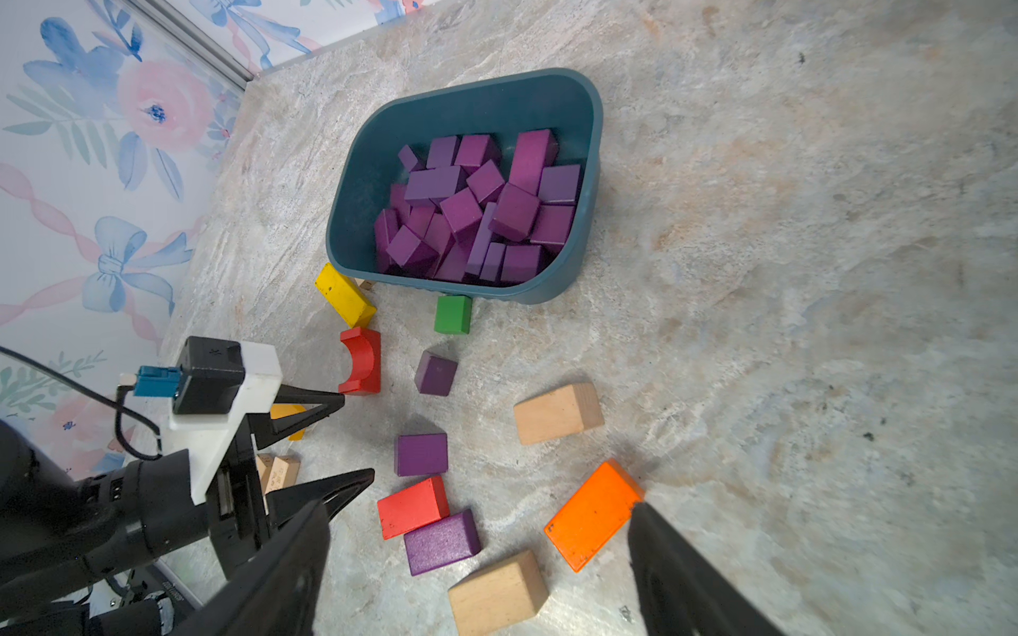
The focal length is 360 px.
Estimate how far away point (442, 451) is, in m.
0.316
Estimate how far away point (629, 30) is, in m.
0.325
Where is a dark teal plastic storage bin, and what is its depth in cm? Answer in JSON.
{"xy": [549, 98], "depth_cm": 27.2}
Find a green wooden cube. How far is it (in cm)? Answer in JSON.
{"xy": [454, 306], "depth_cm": 33.0}
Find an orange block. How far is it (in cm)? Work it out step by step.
Pixel: (595, 511)
Edge pixels: (558, 550), (630, 476)
Size in the image = √((630 − 558)² + (550 − 476)²) = 103 px
Real size ≈ 6.5 cm
Distance = focal length × real size ÷ size in the image = 360 × 6.5 ÷ 103 = 22.7 cm
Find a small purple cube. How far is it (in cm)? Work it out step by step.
Pixel: (440, 544)
Edge pixels: (407, 555), (476, 530)
Size in the image = √((476 − 407)² + (555 − 530)²) = 73 px
Real size ≈ 6.2 cm
Distance = focal length × real size ÷ size in the image = 360 × 6.2 ÷ 73 = 30.6 cm
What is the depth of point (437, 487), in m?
0.302
